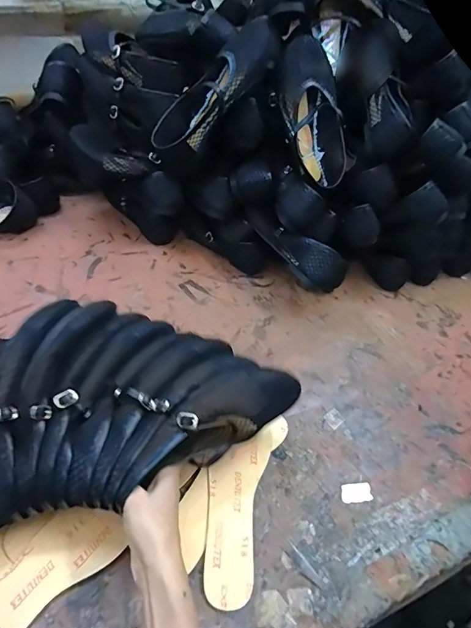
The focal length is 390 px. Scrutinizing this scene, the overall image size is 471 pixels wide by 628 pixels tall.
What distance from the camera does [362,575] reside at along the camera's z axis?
0.426 metres

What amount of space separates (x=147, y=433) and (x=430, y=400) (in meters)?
0.434

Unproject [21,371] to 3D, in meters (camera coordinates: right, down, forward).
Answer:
(-0.213, 0.057, 0.386)

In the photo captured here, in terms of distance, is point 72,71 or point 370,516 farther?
point 72,71

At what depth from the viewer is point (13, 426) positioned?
376mm

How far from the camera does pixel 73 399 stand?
0.387 metres

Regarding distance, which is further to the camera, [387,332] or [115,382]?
[387,332]

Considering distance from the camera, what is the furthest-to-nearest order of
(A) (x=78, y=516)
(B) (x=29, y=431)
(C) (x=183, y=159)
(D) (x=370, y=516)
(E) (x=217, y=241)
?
(E) (x=217, y=241)
(C) (x=183, y=159)
(D) (x=370, y=516)
(A) (x=78, y=516)
(B) (x=29, y=431)

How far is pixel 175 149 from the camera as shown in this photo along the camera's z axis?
62.5 cm

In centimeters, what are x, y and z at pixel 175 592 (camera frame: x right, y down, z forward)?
(-4.7, 22.1, 31.0)

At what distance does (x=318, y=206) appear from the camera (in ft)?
1.980

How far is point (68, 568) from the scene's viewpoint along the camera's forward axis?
38.7 cm

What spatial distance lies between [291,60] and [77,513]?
72.6 cm

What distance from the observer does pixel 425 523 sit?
1.545 ft

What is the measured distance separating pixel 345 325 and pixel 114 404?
0.410 metres

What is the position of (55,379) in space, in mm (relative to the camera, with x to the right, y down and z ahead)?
(-183, 66, 397)

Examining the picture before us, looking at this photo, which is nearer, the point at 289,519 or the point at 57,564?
the point at 57,564

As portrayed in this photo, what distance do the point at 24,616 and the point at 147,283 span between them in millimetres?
450

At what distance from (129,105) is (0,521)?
0.587 metres

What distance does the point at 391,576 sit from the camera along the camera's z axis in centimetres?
42.8

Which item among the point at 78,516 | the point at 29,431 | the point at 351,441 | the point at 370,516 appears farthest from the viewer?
the point at 351,441

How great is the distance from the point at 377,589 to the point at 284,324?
367 mm

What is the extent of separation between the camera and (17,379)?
384 mm
